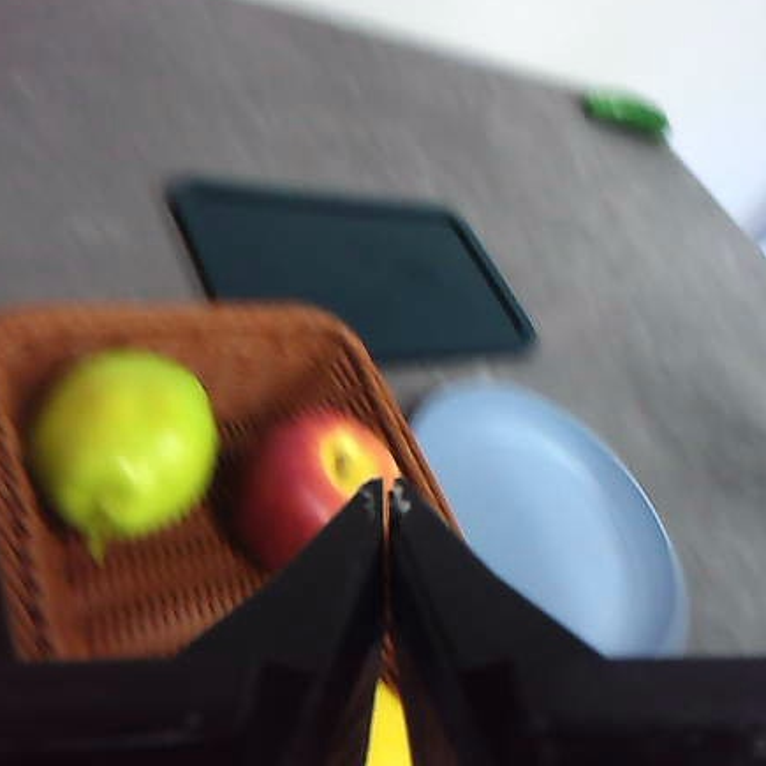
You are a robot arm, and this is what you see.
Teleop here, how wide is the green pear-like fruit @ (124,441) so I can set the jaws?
73 millimeters
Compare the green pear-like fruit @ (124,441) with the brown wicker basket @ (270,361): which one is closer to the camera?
the green pear-like fruit
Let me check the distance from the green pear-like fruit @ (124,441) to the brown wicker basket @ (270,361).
130 millimeters
